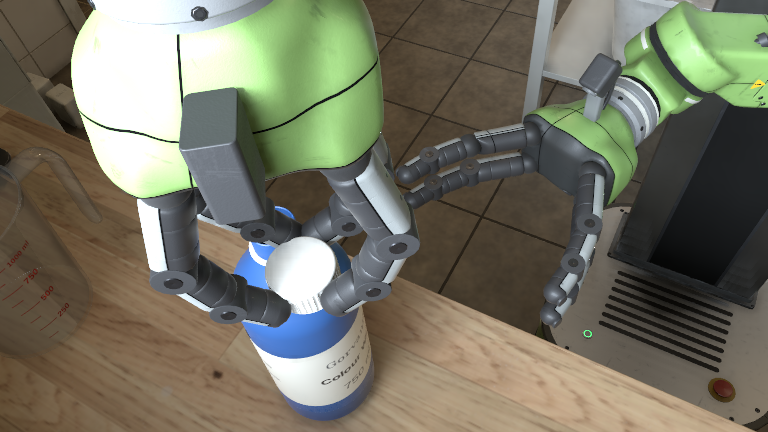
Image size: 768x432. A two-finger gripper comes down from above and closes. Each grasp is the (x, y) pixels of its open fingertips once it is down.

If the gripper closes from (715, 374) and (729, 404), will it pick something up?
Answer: Yes

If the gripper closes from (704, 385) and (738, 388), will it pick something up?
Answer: Yes

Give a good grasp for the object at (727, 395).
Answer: [[708, 378], [735, 401]]

